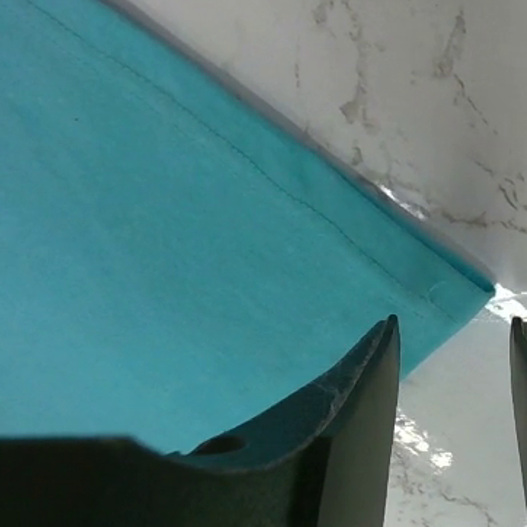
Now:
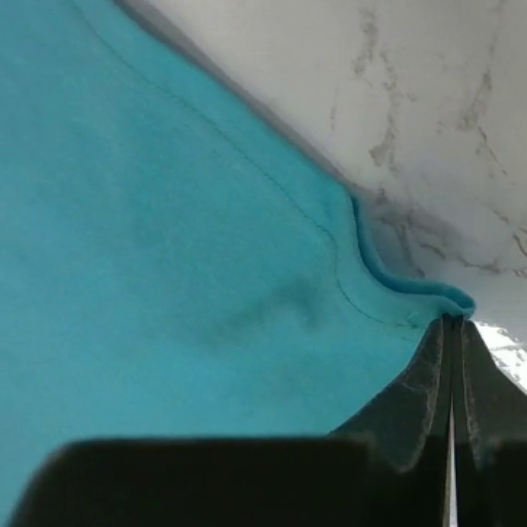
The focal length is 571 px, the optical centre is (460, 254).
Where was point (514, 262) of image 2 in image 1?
[502, 214]
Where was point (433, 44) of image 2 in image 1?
out of view
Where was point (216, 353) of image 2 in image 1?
[201, 328]
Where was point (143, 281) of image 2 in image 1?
[115, 262]
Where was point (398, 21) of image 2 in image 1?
out of view
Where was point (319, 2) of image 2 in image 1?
out of view
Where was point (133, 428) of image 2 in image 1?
[126, 409]
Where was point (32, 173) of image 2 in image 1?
out of view
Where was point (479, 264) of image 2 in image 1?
[466, 218]
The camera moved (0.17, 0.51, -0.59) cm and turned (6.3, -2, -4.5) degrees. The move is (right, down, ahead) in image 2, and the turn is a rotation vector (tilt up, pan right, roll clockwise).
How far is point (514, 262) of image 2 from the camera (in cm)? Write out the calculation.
In image 1: (502, 214)
Lens distortion: small
Corrected for the turn = (502, 214) rotated by (-6.3, 2, 4.5) degrees = (523, 281)
Parallax in y = 281 - 262 = 19 px
Pixels from centre = 281 - 254 = 27 px
Depth = (focal length · move down - pixels from centre · move ahead) / parallax = (571 · 0.51 - 27 · (-0.59)) / 19 = (291.21 - (-15.93)) / 19 = 307.14 / 19 = 16.2 cm
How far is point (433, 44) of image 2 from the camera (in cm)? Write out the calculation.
In image 1: out of view, so can't triangulate
Depth ≈ 14.9 cm
